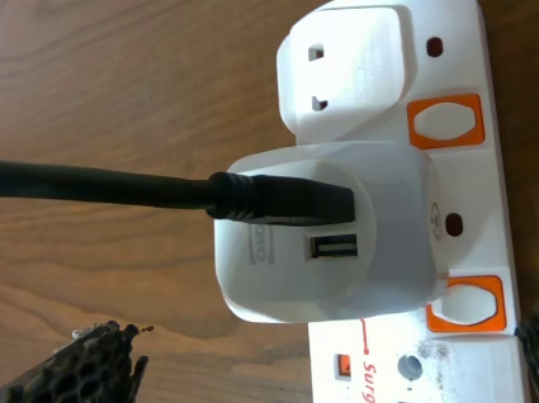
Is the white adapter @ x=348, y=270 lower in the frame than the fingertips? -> no
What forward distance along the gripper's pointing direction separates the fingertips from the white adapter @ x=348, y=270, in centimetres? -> 1.2 cm
